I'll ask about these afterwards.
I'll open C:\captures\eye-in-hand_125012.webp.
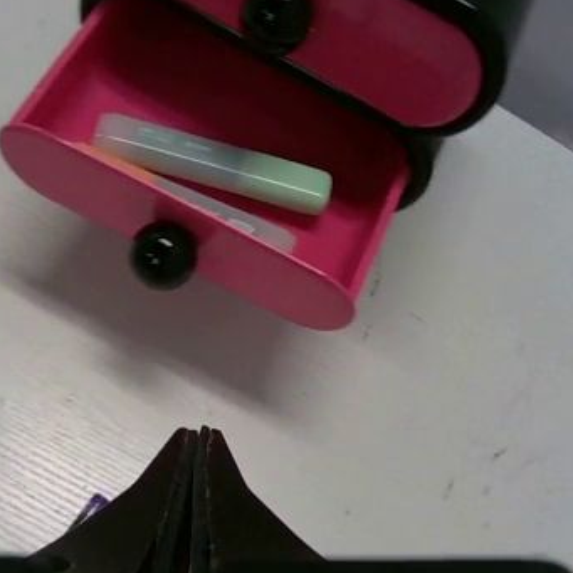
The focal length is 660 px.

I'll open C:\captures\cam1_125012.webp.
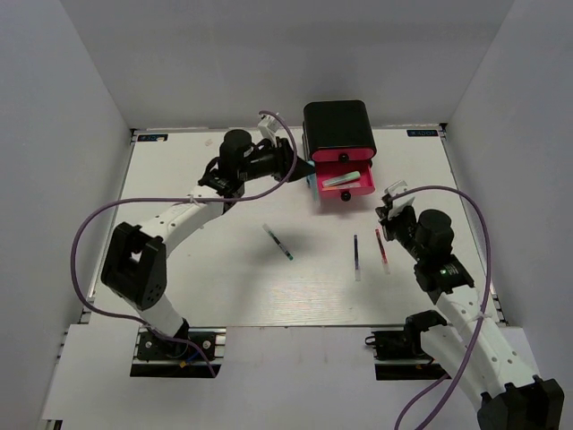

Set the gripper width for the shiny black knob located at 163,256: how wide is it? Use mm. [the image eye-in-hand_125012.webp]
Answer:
28 mm.
